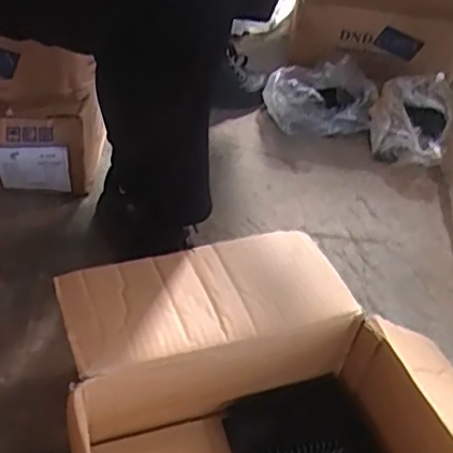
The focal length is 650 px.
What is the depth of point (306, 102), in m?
1.078
